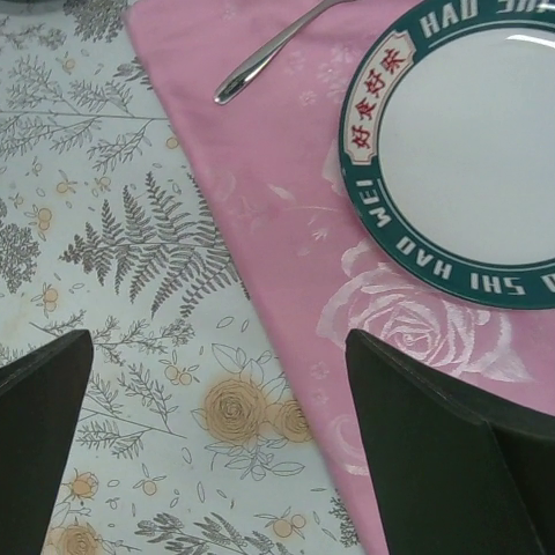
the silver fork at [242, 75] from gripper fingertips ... 22.9 cm
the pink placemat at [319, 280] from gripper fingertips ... 15.3 cm
